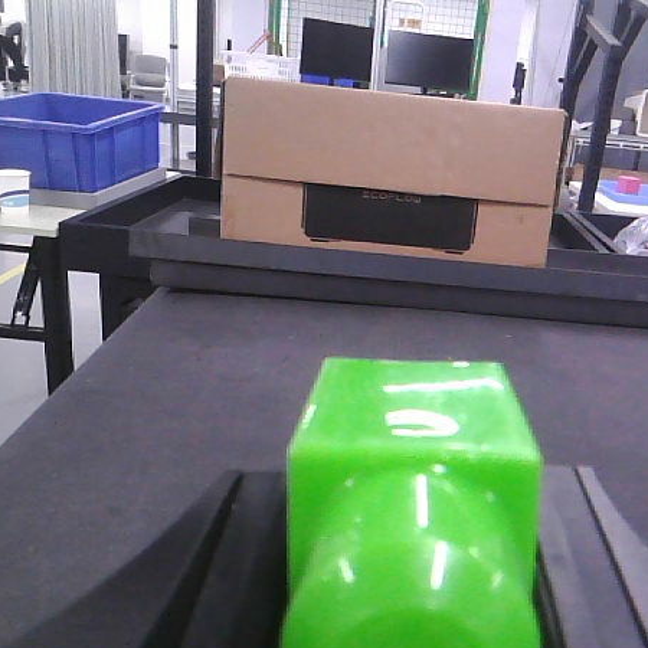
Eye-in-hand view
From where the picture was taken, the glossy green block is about 9.2 centimetres away.
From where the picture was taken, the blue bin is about 144.9 centimetres away.
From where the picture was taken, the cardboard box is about 95.7 centimetres away.
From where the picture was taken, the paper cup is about 139.5 centimetres away.
